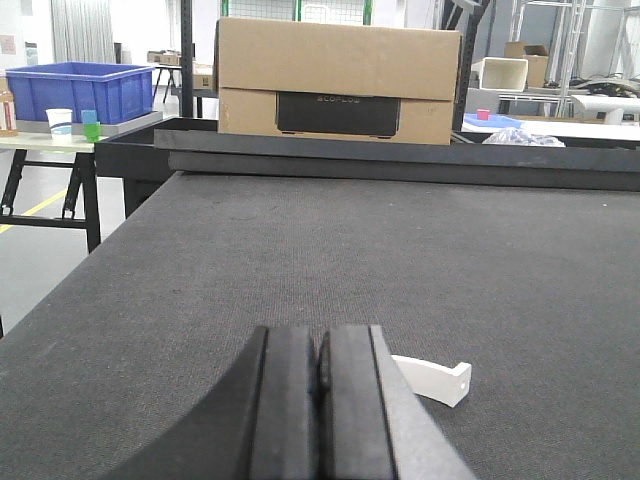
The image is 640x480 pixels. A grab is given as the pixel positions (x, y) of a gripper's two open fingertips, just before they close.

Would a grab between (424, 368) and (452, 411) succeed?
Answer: Yes

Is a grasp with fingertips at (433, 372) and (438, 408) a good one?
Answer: Yes

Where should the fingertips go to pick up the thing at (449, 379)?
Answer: [[390, 367], [471, 407]]

